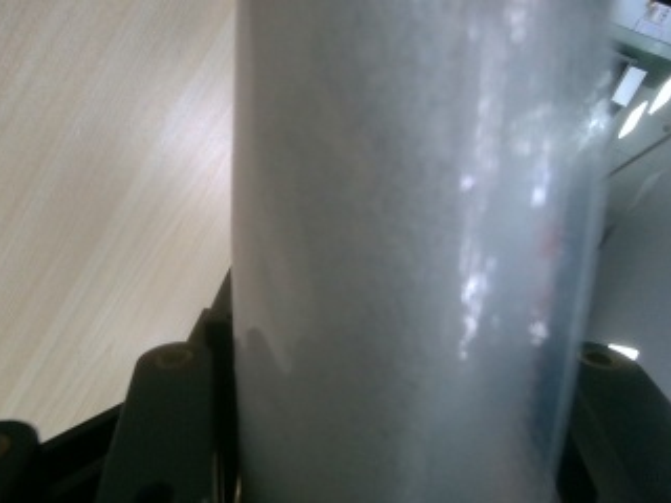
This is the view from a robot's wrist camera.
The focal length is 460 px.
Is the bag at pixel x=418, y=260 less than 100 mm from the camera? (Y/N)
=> Y
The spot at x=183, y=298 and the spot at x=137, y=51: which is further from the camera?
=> The spot at x=183, y=298
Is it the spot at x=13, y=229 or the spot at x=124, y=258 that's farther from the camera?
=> The spot at x=124, y=258
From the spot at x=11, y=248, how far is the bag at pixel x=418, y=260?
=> Roughly 203 mm
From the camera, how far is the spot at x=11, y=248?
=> Roughly 193 mm
